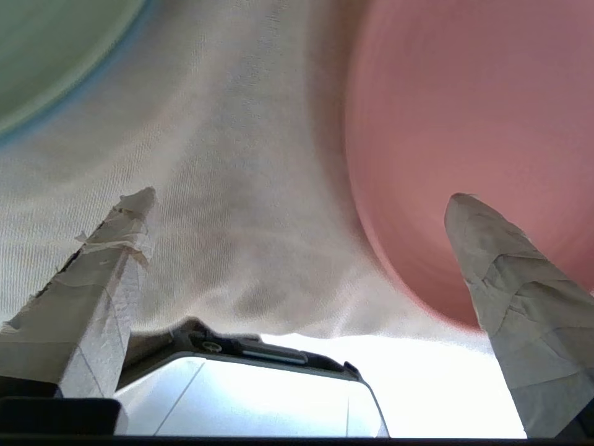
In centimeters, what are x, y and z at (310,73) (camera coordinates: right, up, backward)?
(0.4, 5.3, -14.5)

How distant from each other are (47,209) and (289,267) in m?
0.090

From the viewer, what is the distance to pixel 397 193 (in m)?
0.172

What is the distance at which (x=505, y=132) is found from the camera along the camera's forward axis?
0.196 metres

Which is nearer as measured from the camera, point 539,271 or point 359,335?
point 539,271

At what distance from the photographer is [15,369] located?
6.5cm

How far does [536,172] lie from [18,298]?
0.234m

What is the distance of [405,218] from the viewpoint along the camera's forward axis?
0.573 feet

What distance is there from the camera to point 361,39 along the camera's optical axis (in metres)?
0.143

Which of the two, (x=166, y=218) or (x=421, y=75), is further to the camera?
(x=421, y=75)

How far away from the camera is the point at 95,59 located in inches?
3.97

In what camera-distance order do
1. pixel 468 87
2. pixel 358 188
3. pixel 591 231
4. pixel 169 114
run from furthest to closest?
pixel 591 231
pixel 468 87
pixel 358 188
pixel 169 114

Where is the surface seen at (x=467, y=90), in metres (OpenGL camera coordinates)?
(0.074, 0.058, -0.182)

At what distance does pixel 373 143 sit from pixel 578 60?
125 mm

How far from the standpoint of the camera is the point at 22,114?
0.317 feet

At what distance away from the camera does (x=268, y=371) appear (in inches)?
16.59

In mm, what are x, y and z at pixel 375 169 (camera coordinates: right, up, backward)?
(31, 21, -164)

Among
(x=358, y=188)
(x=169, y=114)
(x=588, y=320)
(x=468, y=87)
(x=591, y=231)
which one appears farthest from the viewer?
(x=591, y=231)

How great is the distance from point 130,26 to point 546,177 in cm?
20.4

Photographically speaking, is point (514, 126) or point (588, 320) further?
point (514, 126)

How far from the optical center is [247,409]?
0.418 m

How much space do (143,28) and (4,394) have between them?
4.05 inches

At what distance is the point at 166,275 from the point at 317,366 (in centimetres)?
36.8
